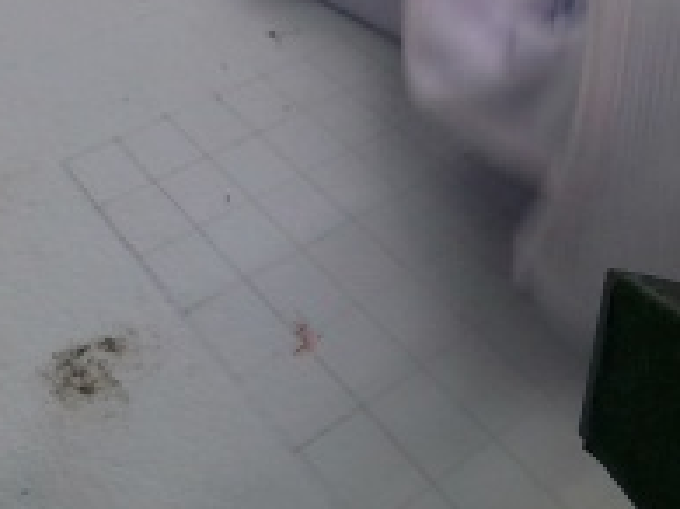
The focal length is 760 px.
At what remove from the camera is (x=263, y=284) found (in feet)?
0.674

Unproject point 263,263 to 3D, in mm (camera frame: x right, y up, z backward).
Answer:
(-22, -2, -210)

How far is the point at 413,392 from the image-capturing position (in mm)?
189

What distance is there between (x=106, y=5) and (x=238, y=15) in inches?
2.07

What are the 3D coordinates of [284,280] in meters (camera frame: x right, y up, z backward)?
(-0.016, -0.007, -0.207)

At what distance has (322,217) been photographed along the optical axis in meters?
0.225

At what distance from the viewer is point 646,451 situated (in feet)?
0.321

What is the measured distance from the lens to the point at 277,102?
0.846 ft

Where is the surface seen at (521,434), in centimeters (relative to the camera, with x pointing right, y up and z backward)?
(4.1, -4.2, -18.6)

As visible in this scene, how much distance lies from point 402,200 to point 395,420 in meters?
0.074

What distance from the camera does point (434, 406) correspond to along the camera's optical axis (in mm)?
188

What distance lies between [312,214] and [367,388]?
0.060m

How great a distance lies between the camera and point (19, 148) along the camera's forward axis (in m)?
0.229

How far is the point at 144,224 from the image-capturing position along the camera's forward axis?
8.43 inches

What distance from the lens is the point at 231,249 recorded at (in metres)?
0.212

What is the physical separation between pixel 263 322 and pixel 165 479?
0.049m

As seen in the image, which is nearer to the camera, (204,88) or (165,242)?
(165,242)

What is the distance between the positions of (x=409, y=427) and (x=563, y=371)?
43 millimetres

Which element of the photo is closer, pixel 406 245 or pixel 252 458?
pixel 252 458

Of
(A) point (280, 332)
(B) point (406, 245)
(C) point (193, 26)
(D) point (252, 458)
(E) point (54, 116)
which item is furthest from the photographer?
(C) point (193, 26)

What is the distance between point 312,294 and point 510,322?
0.052 meters

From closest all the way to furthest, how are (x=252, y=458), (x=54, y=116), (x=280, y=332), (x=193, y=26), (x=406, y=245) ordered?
(x=252, y=458) → (x=280, y=332) → (x=406, y=245) → (x=54, y=116) → (x=193, y=26)

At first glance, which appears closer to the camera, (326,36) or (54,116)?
(54,116)
